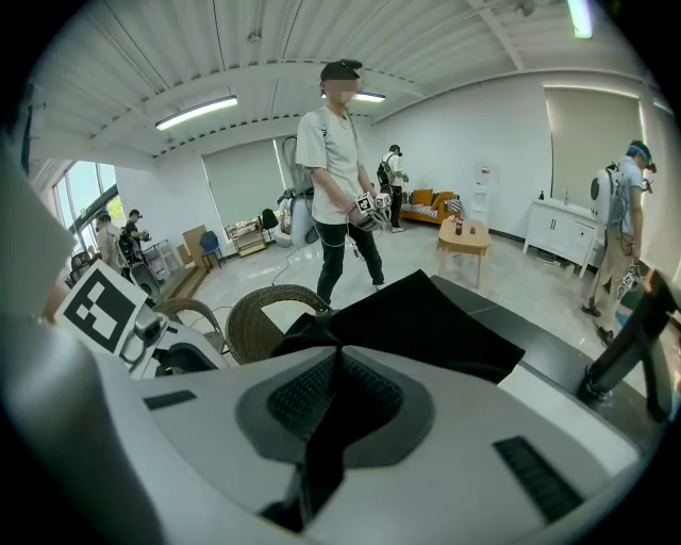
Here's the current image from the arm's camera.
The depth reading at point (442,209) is 256 cm.
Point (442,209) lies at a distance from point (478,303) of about 302 cm.
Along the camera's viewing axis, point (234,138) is 268 cm out.
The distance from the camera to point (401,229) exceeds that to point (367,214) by 232 cm.
